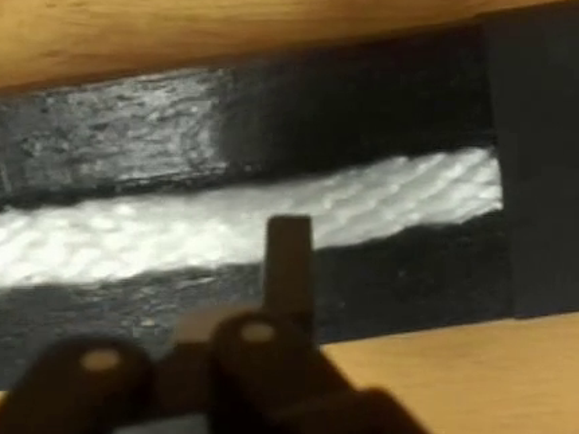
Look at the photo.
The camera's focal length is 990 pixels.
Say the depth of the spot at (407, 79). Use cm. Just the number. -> 20.9
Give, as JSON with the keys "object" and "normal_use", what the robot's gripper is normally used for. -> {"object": "gripper", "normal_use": "grasping and moving objects"}
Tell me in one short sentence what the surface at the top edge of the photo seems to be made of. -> It seems to be made of light brown wood.
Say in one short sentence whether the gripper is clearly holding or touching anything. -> The gripper's tip is in front of the white strip, but it isn't clear that it is holding or touching anything.
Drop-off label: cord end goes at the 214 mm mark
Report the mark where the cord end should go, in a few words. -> The 214 mm mark
